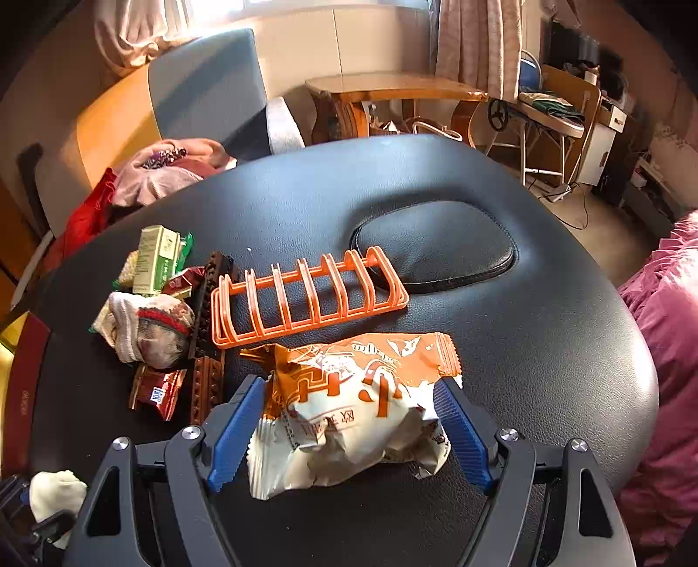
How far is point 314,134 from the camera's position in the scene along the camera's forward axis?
3.371ft

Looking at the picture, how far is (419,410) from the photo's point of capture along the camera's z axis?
10.4 cm

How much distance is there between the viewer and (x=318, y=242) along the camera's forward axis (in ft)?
0.796

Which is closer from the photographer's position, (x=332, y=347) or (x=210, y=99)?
(x=332, y=347)

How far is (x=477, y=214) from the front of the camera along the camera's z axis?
0.251m

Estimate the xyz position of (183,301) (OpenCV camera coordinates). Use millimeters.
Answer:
(-125, -3, 178)

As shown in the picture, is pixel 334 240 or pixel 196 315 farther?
pixel 334 240

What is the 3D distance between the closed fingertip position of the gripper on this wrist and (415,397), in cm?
3.5

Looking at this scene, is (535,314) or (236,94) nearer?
(535,314)

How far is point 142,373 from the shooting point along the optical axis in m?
0.164

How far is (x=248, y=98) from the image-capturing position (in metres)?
0.634

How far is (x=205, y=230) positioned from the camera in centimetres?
27.7

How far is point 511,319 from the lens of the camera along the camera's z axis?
0.593 ft

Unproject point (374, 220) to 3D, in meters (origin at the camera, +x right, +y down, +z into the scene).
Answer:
(0.026, -0.084, 0.255)

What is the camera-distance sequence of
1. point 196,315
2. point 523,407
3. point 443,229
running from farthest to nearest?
point 443,229 → point 196,315 → point 523,407

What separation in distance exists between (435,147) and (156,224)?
0.438 metres

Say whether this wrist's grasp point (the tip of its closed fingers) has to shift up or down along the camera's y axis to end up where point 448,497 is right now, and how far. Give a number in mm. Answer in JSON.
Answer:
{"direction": "down", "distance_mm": 73}

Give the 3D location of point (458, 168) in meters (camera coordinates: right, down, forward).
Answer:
(0.152, -0.190, 0.312)

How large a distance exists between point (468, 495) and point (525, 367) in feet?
0.317

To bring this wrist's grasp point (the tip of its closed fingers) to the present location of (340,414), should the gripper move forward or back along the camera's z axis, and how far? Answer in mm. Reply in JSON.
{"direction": "back", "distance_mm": 30}

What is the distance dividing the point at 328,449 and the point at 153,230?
0.232m

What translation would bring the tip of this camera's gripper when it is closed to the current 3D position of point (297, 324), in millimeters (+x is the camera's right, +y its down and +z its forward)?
(-33, -25, 41)

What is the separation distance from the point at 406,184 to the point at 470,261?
0.442 ft

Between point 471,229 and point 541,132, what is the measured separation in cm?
160.0

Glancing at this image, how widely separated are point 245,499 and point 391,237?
23.7 cm

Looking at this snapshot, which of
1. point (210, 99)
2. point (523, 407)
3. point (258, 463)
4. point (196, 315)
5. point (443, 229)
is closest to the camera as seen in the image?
point (258, 463)

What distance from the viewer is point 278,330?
167mm
